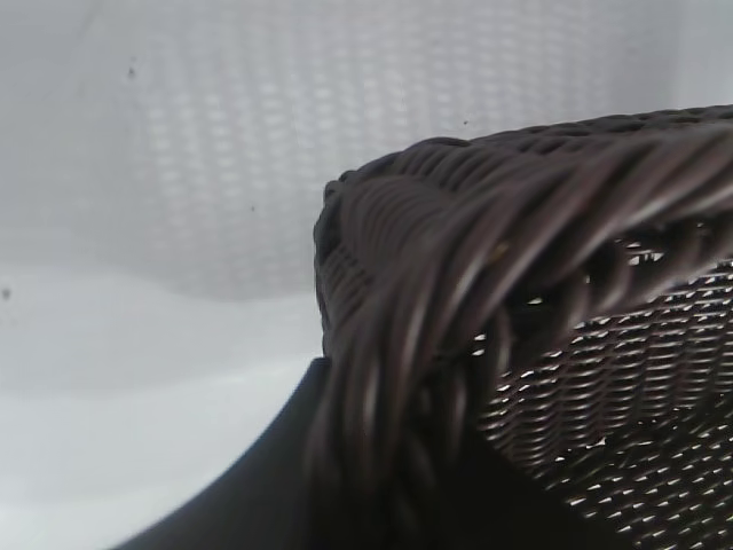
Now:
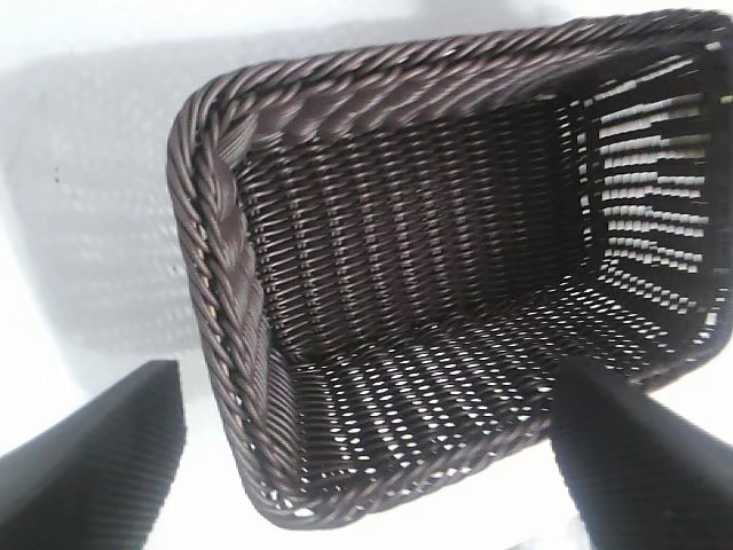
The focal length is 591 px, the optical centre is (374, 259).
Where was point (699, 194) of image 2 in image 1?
out of view
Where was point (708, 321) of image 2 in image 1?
out of view
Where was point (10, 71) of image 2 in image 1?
out of view
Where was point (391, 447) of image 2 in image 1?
hidden
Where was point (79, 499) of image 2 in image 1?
on the gripper
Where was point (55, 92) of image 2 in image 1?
out of view
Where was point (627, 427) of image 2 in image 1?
on the gripper
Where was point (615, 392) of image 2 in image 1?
on the gripper
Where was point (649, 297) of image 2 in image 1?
out of view
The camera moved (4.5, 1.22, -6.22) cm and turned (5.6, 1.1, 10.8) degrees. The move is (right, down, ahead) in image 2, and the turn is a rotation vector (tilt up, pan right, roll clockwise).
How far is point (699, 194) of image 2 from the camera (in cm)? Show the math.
In image 1: out of view, so can't triangulate
Depth by eye ≈ 31.3 cm
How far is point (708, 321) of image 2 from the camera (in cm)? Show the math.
In image 1: out of view, so can't triangulate
Depth by eye ≈ 31.8 cm
